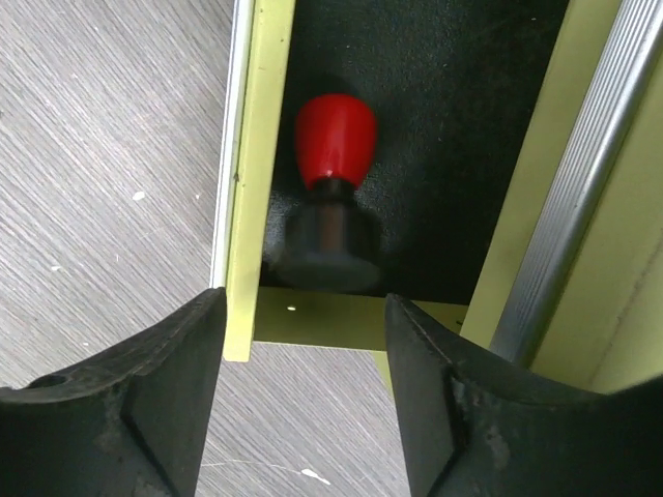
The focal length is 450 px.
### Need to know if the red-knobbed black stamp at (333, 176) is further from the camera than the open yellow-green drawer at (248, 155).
Yep

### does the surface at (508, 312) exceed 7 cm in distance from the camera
Yep

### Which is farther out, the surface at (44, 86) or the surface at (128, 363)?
surface at (44, 86)

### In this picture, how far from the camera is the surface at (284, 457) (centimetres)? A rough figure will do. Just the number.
31

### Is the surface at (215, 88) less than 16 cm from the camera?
Nope

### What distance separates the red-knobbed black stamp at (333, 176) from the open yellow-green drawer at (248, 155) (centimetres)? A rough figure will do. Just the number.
4

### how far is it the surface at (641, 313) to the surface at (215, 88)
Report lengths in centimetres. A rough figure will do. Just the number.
19

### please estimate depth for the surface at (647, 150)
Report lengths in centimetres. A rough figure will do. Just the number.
9

